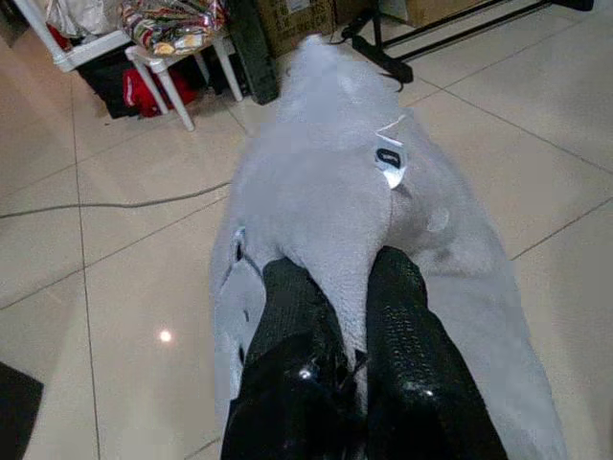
**Which is farther from the spot the photo was taken from, the spot at (561, 172) or the spot at (287, 251)?**
The spot at (561, 172), I'd say.

**Estimate the distance from the camera to the spot at (418, 241).**
11.5 cm.

**From the camera, how far is the spot at (335, 270)?**
The camera is 6.8 cm from the spot at (335, 270).

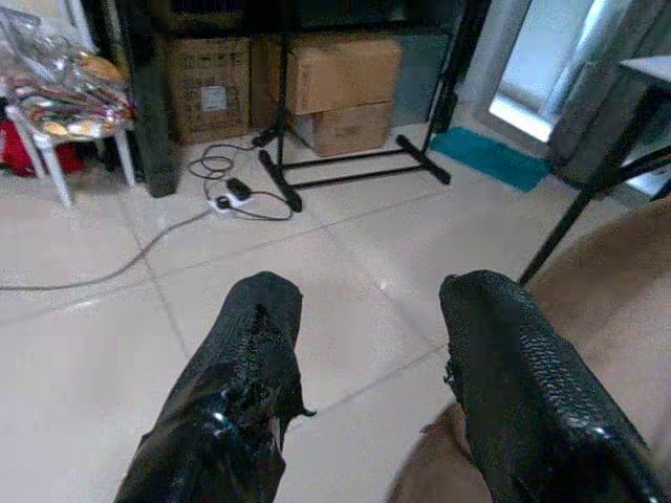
**Which is farther from the spot the photo was taken from, the spot at (120, 39) or the spot at (225, 194)?**
The spot at (225, 194), I'd say.

**Estimate the distance from the camera to the spot at (57, 173).**
123.8 cm.

**From the camera, how far is the spot at (128, 247)?**
The camera is 122.8 cm from the spot at (128, 247).

